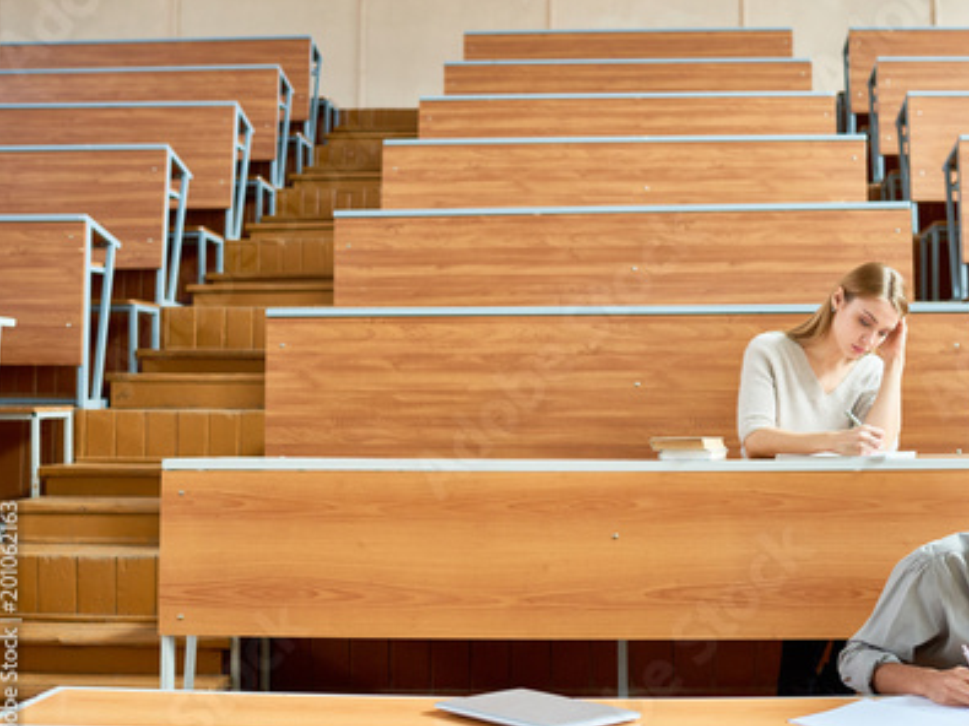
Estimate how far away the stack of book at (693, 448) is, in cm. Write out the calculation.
Opposite edges: (651, 448), (727, 448)
Actual size ≈ 17.6 cm
Size in pixels = 727 − 651 = 76 px
Focal length ≈ 1420 px
Distance = focal length × actual size / size in pixels = 1420 × 17.6 / 76 = 328.8 cm
